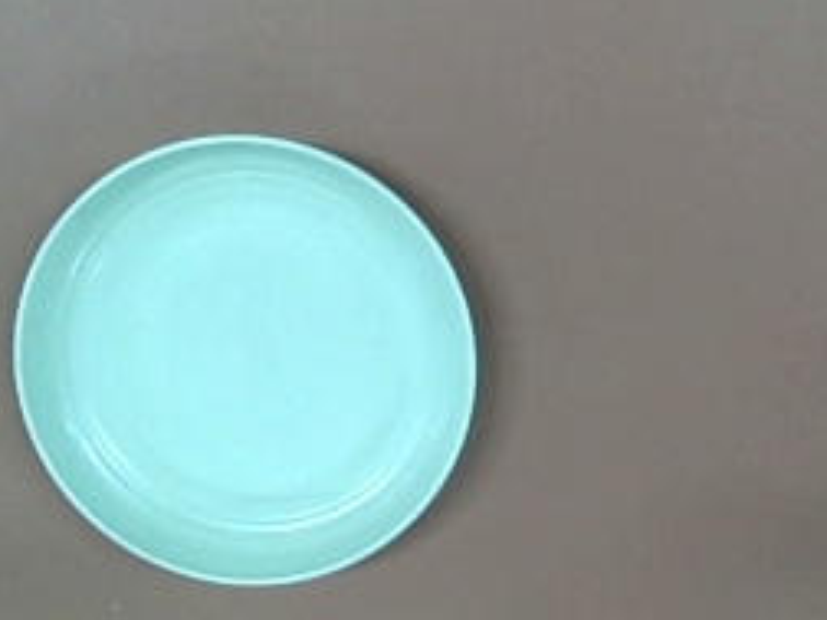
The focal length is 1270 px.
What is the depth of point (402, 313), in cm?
55.7
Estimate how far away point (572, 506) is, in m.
0.579
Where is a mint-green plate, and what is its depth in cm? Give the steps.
Location: (244, 326)
Edges: (14, 359), (474, 359)
Size in the image = 474 - 14 = 460 px
Actual size ≈ 19.8 cm
Depth = focal length × actual size / size in the image = 1270 × 19.8 / 460 = 54.7 cm
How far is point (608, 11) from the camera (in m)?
0.536
